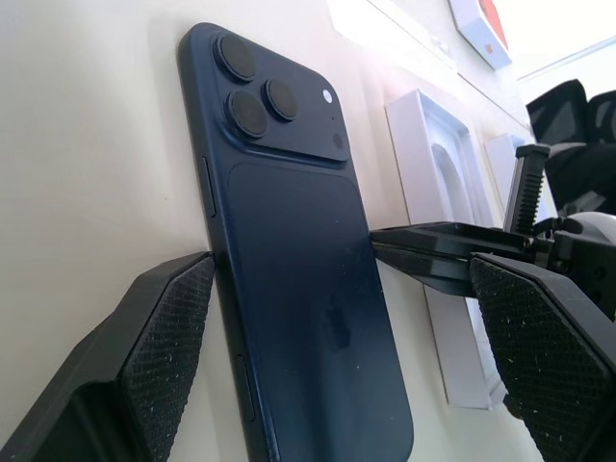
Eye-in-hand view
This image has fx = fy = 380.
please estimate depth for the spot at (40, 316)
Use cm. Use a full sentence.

From where the picture was taken, the spot at (40, 316) is about 7.3 centimetres away.

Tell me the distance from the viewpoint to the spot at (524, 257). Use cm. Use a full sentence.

The image puts the spot at (524, 257) at a depth of 16.5 centimetres.

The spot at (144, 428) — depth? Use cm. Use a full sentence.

The estimated depth of the spot at (144, 428) from the camera is 6.2 centimetres.

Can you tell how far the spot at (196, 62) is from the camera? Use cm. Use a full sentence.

The distance between the camera and the spot at (196, 62) comes out to 11.0 centimetres.

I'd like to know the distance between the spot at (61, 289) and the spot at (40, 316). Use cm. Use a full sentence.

The direct distance between the spot at (61, 289) and the spot at (40, 316) works out to 0.6 centimetres.

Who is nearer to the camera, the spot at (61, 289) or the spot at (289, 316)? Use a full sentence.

Of the spot at (61, 289) and the spot at (289, 316), the one in front from the camera's view is the spot at (61, 289).

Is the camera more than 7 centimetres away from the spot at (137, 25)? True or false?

True

